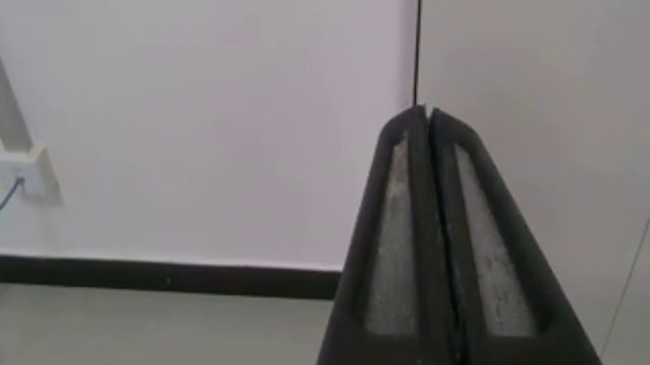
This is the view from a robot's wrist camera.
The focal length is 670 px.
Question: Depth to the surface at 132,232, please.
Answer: Approximately 1.3 m.

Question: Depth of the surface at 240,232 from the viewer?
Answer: Approximately 1.3 m.

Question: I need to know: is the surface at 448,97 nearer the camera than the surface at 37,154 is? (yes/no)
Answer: Yes.

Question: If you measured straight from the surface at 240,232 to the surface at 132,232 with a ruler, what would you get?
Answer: Approximately 0.2 m.

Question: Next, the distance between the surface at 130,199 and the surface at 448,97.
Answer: Approximately 0.8 m.

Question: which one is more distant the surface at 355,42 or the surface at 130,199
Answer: The surface at 130,199.

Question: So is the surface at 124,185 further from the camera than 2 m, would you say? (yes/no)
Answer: No.

